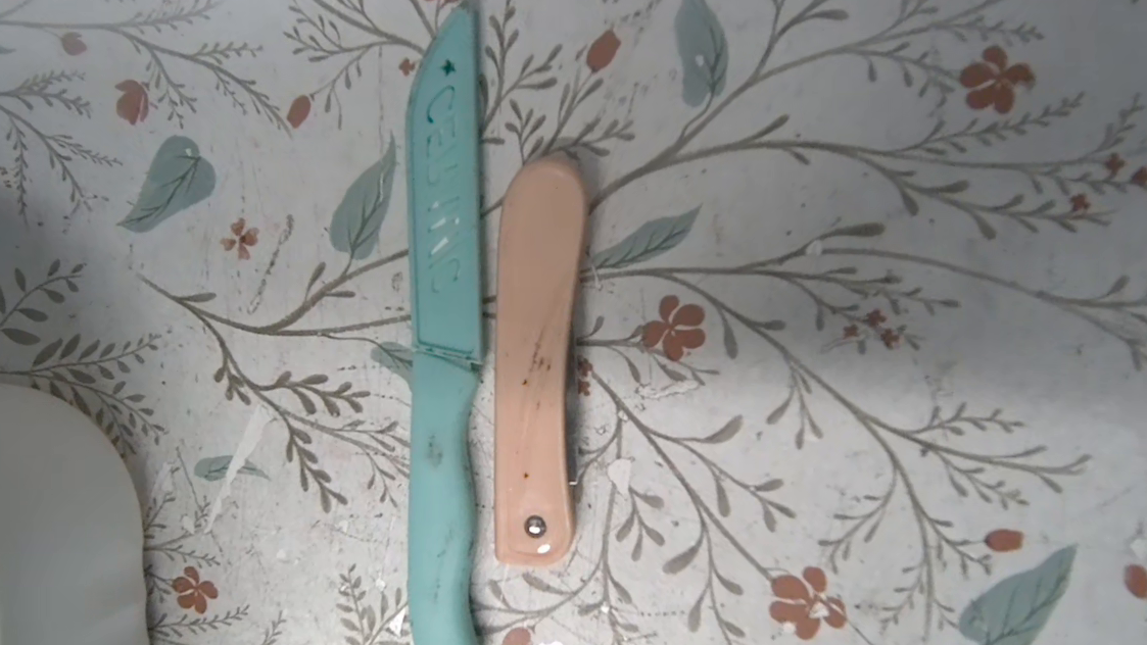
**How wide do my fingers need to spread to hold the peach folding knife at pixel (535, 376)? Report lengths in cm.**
2.0 centimetres.

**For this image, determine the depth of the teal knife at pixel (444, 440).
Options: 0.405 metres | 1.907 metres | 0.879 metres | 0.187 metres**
0.187 metres

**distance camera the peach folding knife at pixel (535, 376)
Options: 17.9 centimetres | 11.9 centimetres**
17.9 centimetres

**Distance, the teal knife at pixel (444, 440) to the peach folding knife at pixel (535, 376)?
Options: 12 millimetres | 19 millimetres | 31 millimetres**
31 millimetres

